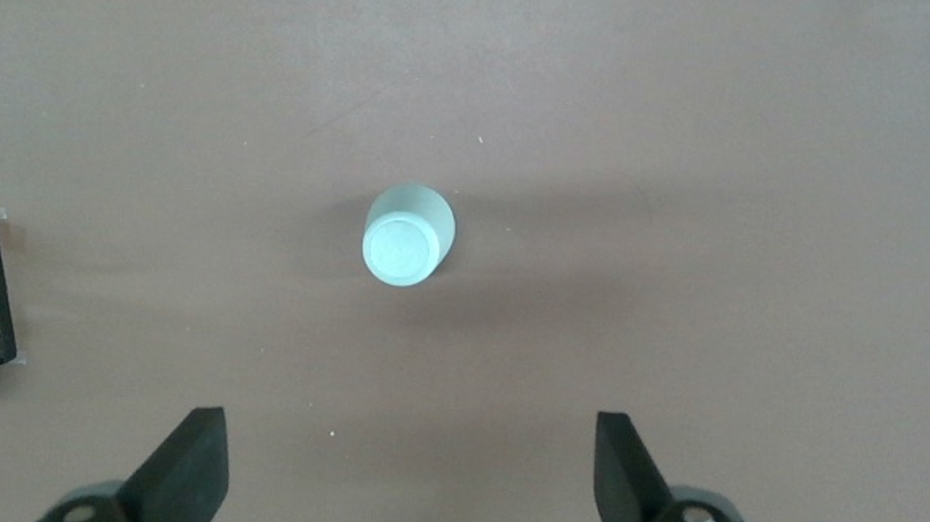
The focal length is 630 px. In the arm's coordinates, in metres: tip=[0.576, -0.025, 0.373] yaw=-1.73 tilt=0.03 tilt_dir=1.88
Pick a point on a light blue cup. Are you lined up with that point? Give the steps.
Light blue cup: at (410, 224)
Where the gripper would land: (452, 214)
Error right in the image ≈ -0.028 m
Error up in the image ≈ 0.005 m
Image right, in the arm's axes = (cos(yaw), sin(yaw)) = (cos(-1.73), sin(-1.73)) = (-0.159, -0.987)
Image up, in the arm's axes = (-sin(yaw), cos(yaw)) = (0.987, -0.159)
Move = error right · image right + error up · image up = -0.028 · (-0.159, -0.987) + 0.005 · (0.987, -0.159) = (0.009, 0.027) m
Target = tip + move = (0.576, -0.025) + (0.009, 0.027) = (0.585, 0.002) m
Length of the move = √(0.009² + 0.027²) = 0.028 m
Lined up (within 0.02 m)? 0.028 ≥ 0.02, so no
